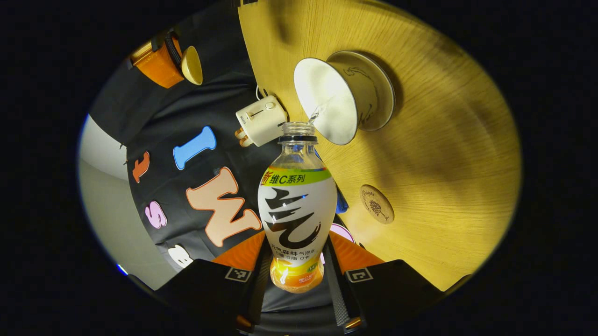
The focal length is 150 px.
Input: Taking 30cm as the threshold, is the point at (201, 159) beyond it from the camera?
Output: Yep.
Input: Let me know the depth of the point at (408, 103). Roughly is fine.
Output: Around 8cm.
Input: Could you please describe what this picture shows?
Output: A fisheye view shows a plastic drink bottle with a white and green label between the jaws of a gripper, above a wooden surface and a dark cloth with colourful letters, a small white appliance, a white cup-like object and a round coaster.
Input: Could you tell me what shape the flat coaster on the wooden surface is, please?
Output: The coaster is round.
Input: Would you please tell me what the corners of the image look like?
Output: Completely black, outside the fisheye circle.
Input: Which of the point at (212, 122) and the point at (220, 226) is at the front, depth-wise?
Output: The point at (220, 226).
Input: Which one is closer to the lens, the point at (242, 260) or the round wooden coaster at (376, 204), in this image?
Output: The point at (242, 260).
